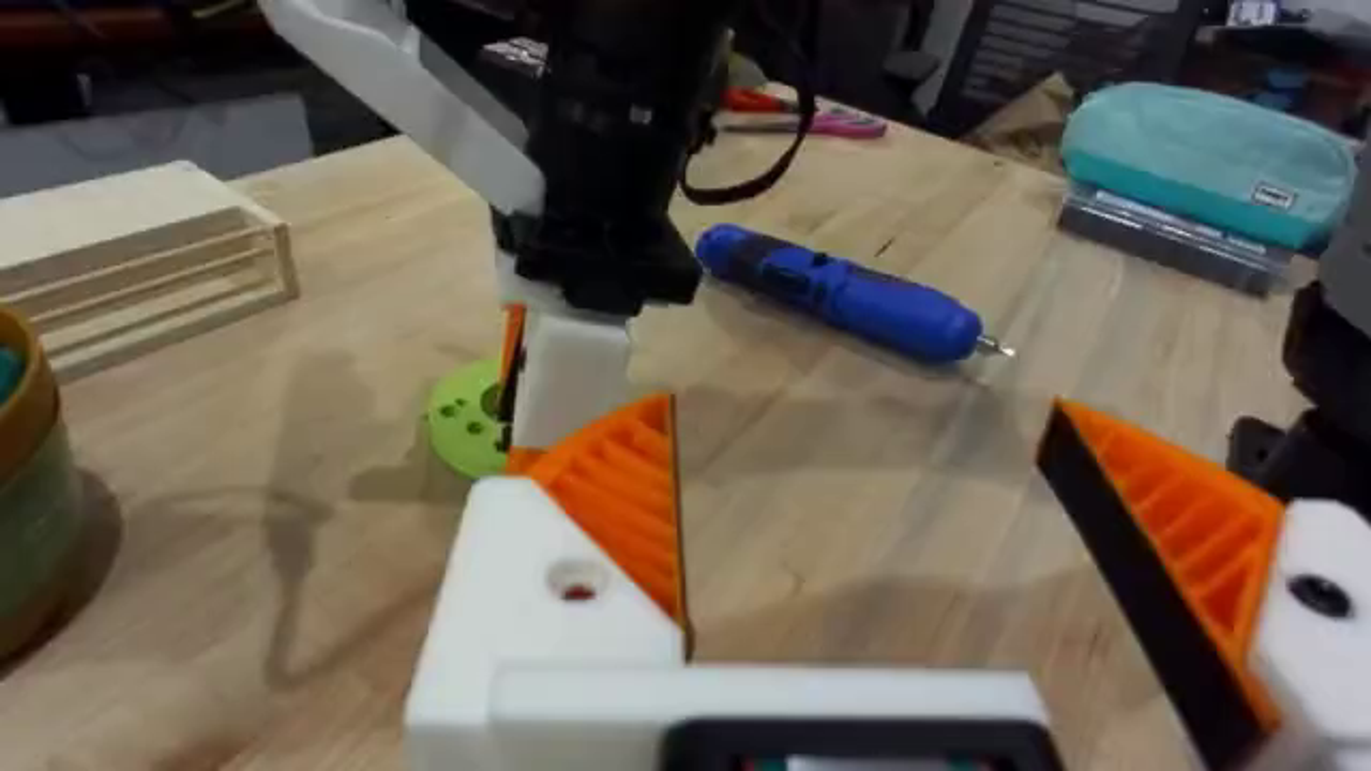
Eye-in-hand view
I need the width of the screwdriver. Give it in cm. Number only.
4.6

From end to end, how long is the screwdriver? Give it in cm. Number only.
20.6

The teal case at [1211, 148] to the screwdriver at [845, 290], how far? Give it in cm. Number only.
45.5

How far off is the teal case from whoever took this picture? Give it in cm. Number only.
71.9

what depth is the screwdriver at
Give it in cm. Number only.
52.3

